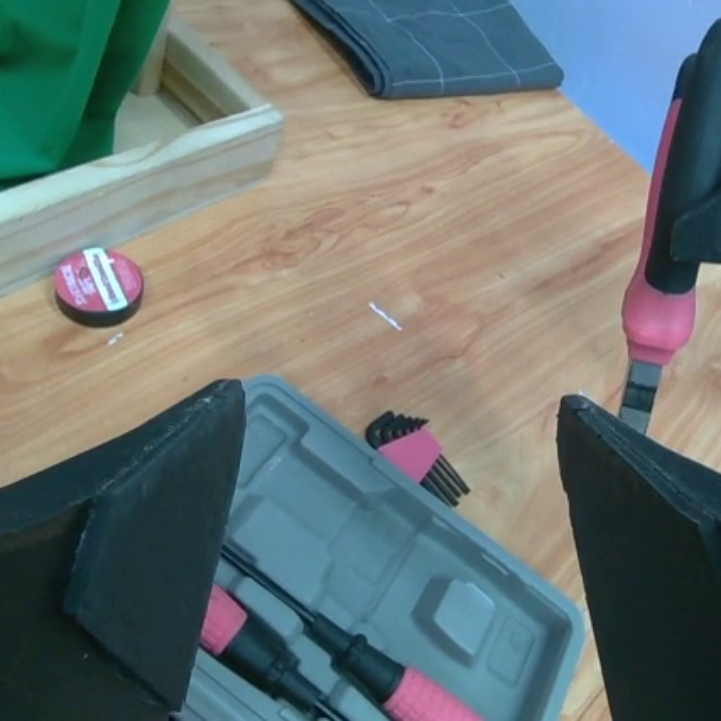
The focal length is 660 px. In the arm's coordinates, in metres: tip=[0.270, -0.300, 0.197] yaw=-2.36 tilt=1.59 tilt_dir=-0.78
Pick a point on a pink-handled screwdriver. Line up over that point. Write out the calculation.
Pink-handled screwdriver: at (397, 688)
Spot straight below the gripper: (256, 615)
Gap right in the image ~ 0.060 m
Gap up in the image ~ -0.022 m
Image right, in the arm's axes = (cos(yaw), sin(yaw)) = (cos(-2.36), sin(-2.36)) = (-0.710, -0.704)
Image up, in the arm's axes = (-sin(yaw), cos(yaw)) = (0.704, -0.710)
Move = gap right * image right + gap up * image up = 0.060 * (-0.710, -0.704) + (-0.022) * (0.704, -0.710) = (-0.058, -0.027) m
Goal = tip + move = (0.270, -0.300) + (-0.058, -0.027) = (0.212, -0.327) m
Length of the move = sqrt((-0.058)**2 + (-0.027)**2) = 0.064 m
Lined up before moving (within 0.02 m)? 0.064 >= 0.02, so no
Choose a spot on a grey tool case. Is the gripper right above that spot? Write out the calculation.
Grey tool case: at (375, 552)
Spot straight below the gripper: (256, 615)
Gap right in the image ~ 0.053 m
Gap up in the image ~ 0.038 m
Image right, in the arm's axes = (cos(yaw), sin(yaw)) = (cos(-2.36), sin(-2.36)) = (-0.710, -0.704)
Image up, in the arm's axes = (-sin(yaw), cos(yaw)) = (0.704, -0.710)
Move = gap right * image right + gap up * image up = 0.053 * (-0.710, -0.704) + 0.038 * (0.704, -0.710) = (-0.011, -0.064) m
Goal = tip + move = (0.270, -0.300) + (-0.011, -0.064) = (0.259, -0.364) m
Length of the move = sqrt((-0.011)**2 + (-0.064)**2) = 0.065 m
Lined up (within 0.02 m)? 0.065 >= 0.02, so no
